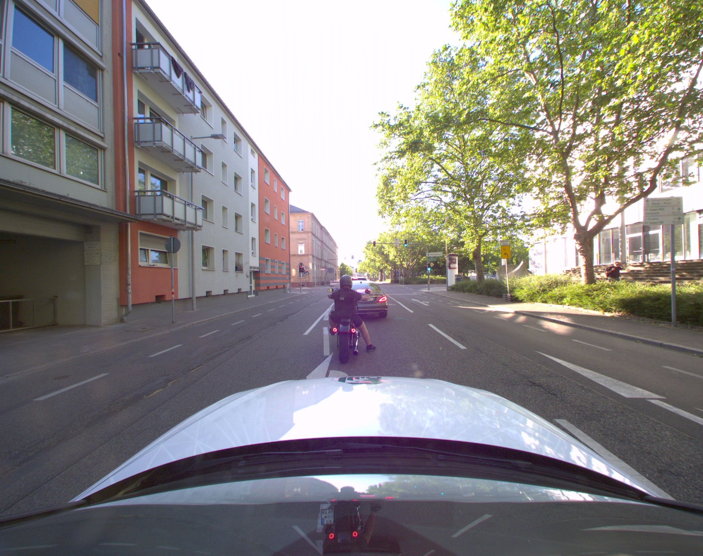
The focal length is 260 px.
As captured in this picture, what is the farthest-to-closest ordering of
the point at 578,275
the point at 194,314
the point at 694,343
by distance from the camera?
the point at 578,275 > the point at 194,314 > the point at 694,343

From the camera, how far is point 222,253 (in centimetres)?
1651

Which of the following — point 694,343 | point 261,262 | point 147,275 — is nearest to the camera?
point 694,343

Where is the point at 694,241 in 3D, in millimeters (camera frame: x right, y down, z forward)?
(22914, -2339, 17844)

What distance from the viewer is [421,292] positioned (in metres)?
26.5

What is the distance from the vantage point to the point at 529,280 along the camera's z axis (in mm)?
14333

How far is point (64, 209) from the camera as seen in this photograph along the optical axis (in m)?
7.41

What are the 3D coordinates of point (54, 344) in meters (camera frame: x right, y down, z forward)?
(-7.57, 1.68, 6.60)

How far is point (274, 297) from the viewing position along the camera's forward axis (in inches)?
890

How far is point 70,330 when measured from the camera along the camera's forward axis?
8.10 m

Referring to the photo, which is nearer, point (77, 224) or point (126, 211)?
point (77, 224)

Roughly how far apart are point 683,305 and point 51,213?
17800mm

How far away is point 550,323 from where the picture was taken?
8.84m

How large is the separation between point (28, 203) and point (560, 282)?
65.0 feet

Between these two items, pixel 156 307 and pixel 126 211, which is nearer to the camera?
pixel 126 211

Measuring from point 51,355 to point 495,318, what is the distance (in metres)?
12.5

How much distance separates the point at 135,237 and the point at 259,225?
502 inches

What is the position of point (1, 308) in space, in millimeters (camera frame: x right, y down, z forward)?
(-11392, 1026, 8447)

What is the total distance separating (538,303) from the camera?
42.4ft

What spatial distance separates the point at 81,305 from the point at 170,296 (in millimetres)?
2941

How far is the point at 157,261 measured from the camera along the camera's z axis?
1162 cm

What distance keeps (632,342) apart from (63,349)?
13608mm

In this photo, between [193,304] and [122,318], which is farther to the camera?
[193,304]
